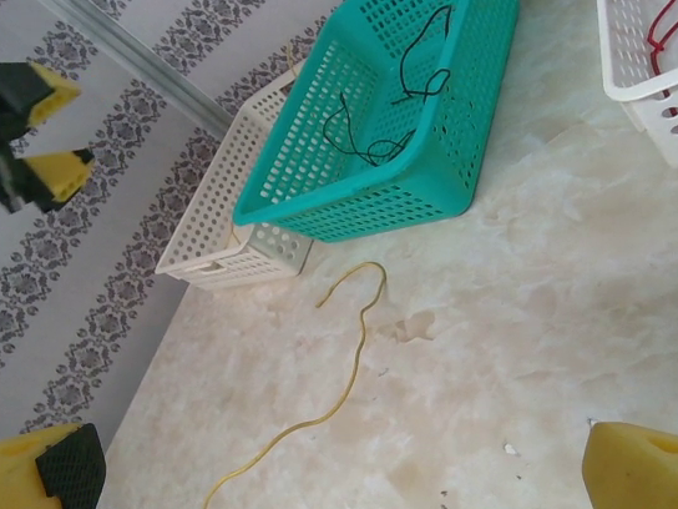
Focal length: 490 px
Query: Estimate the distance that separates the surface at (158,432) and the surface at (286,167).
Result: ~0.368 meters
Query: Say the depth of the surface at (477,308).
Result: About 0.357 meters.
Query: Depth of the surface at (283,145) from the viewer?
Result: Somewhere near 0.560 meters.
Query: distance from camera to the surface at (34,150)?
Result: 0.745 meters or so.
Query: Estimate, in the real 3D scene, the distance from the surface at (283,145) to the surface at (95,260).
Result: roughly 0.417 meters
